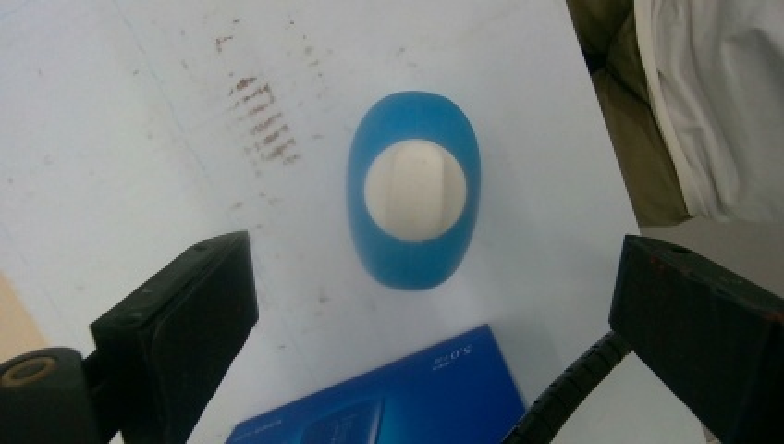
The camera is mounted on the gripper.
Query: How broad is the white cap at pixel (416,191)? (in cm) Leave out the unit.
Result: 3.2
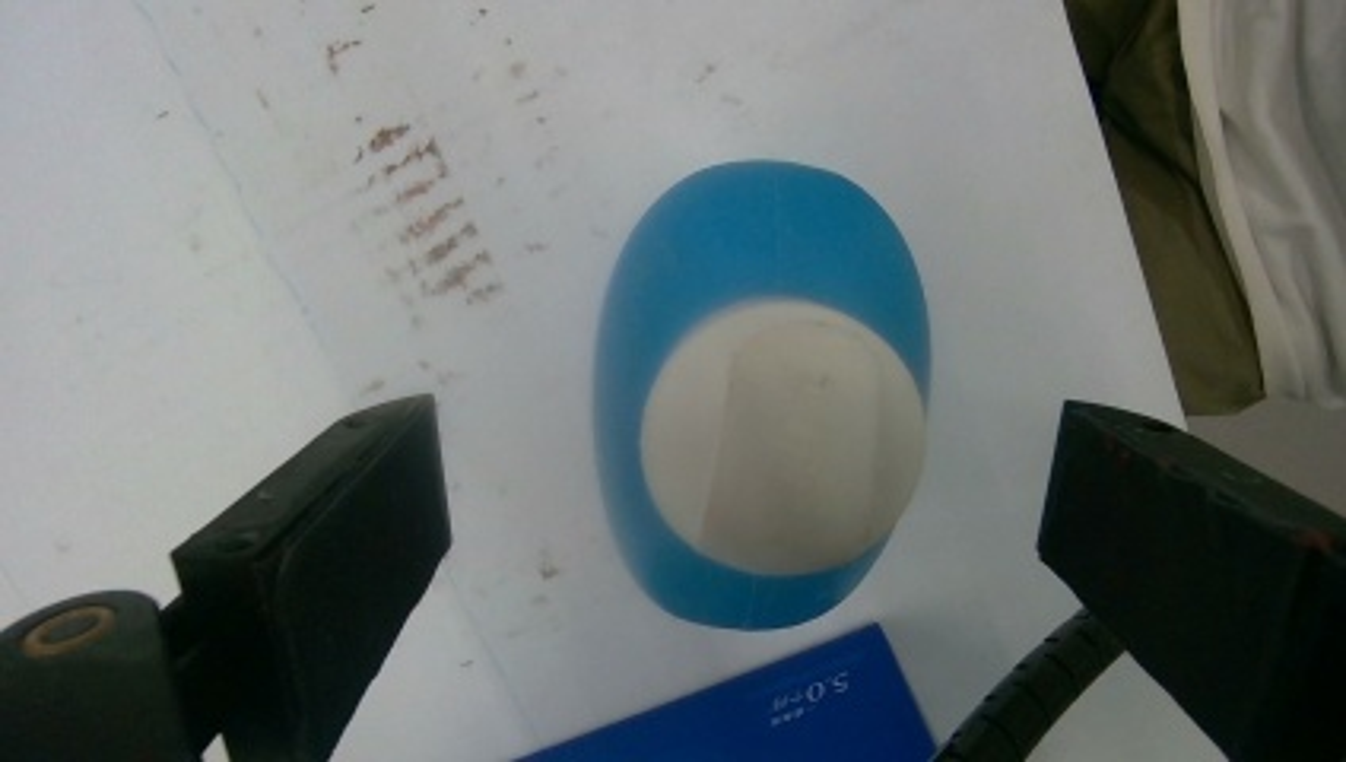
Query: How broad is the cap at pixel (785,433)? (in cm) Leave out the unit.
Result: 3.2
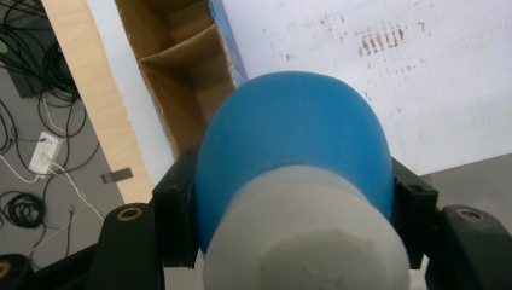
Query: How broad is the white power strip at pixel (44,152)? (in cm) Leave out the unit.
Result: 10.8
